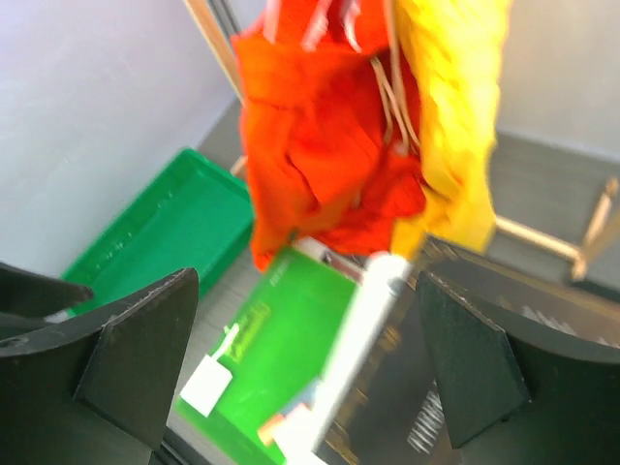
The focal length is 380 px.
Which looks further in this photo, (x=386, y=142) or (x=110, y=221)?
(x=110, y=221)

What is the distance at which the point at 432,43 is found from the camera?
0.274 metres

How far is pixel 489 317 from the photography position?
9.3cm

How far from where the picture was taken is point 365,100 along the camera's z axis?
0.482 m

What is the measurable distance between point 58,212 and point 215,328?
1.185 ft

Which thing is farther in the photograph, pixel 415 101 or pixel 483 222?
pixel 415 101

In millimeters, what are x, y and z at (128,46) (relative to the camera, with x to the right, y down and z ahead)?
(-327, -330, 670)

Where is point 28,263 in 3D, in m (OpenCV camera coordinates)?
(-0.509, 0.056, 0.675)

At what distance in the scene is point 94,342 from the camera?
80 millimetres

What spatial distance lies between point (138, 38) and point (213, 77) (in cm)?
19.3

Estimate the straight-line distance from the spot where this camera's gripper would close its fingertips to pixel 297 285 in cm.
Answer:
48.5

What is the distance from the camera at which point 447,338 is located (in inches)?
4.45

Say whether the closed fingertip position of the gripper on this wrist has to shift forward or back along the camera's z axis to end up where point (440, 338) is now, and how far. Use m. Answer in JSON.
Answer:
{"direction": "back", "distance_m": 0.030}

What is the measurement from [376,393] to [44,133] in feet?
2.208

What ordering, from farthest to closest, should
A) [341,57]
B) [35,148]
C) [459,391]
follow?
[35,148], [341,57], [459,391]

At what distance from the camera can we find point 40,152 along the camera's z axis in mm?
620

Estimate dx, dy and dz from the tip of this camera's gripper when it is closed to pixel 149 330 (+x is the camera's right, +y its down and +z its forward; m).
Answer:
(-0.043, 0.010, -0.043)

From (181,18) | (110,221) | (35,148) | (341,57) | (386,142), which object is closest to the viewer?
(341,57)

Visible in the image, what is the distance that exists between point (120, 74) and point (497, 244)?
0.710 meters

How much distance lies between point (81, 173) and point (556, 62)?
2.603 ft

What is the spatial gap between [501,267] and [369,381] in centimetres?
10.1

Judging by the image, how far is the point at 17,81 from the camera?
0.559 m

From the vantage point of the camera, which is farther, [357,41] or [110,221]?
[110,221]

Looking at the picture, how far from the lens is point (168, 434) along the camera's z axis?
587mm

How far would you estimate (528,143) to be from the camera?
2.138 ft

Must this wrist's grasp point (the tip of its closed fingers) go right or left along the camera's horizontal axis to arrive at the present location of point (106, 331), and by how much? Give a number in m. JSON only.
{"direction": "left", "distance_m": 0.043}

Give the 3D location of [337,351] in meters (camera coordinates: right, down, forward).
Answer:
(0.016, 0.074, 0.234)
